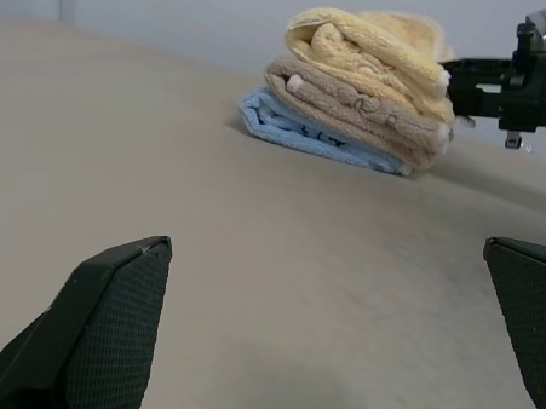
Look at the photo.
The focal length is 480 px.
farther from camera (the beige towel at [351, 104] vs the surface at [147, 337]): the beige towel at [351, 104]
camera range to the surface at [312, 214]: 28 cm
the surface at [228, 335] compared to the surface at [438, 93], nearer: the surface at [228, 335]
direct distance the beige towel at [351, 104]–the surface at [214, 397]: 27 cm
the surface at [532, 115] distance to camera: 36 cm
estimated depth of the surface at [214, 397]: 14 cm
the surface at [228, 335] to the surface at [312, 214] dist: 13 cm
